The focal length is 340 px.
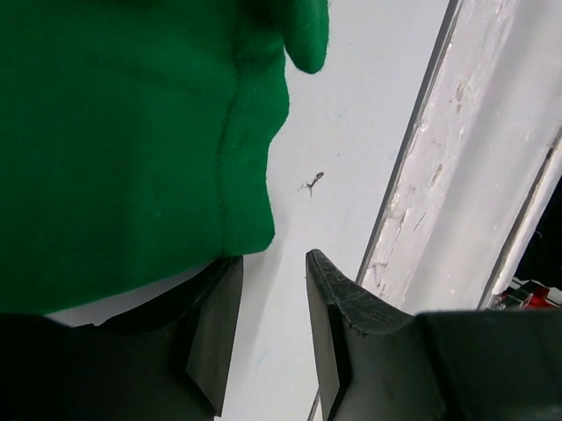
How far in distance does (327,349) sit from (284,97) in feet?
0.27

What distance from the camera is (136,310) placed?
0.270 ft

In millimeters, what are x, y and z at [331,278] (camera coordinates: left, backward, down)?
(-15, -105, 19)

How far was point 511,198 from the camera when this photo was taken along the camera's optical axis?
0.50 m

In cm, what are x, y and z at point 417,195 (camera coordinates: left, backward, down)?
(-9.7, -24.9, -1.5)

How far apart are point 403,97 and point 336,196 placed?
71mm

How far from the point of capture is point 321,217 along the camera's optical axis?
0.609 ft

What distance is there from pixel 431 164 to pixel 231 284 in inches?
7.04

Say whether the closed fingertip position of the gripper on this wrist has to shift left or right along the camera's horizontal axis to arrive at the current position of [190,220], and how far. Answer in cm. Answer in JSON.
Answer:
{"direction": "left", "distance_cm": 2.6}

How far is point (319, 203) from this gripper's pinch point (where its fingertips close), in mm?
44

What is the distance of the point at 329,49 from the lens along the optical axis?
5.71 inches

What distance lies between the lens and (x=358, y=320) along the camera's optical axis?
0.07 meters

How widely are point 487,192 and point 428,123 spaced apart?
0.23m

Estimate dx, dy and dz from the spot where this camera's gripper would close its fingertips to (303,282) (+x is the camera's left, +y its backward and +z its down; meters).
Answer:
(-0.017, -0.047, 0.022)

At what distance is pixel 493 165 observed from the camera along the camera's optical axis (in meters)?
0.37

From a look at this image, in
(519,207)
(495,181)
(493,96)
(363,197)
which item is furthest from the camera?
(519,207)

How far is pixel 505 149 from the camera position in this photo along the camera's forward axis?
38.3 cm

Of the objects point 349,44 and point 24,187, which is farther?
point 349,44

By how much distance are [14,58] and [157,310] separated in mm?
67

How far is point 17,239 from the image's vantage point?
3.59 inches

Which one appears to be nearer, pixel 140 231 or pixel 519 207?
pixel 140 231

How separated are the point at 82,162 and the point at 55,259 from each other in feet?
0.10

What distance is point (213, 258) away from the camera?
127 millimetres

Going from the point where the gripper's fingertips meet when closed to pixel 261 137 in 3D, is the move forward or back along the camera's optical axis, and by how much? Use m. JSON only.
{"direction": "back", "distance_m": 0.027}

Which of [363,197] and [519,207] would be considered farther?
[519,207]

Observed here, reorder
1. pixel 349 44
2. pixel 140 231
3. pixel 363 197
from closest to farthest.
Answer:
pixel 140 231, pixel 349 44, pixel 363 197

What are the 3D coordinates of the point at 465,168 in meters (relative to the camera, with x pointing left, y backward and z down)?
(-0.169, -0.315, -0.043)
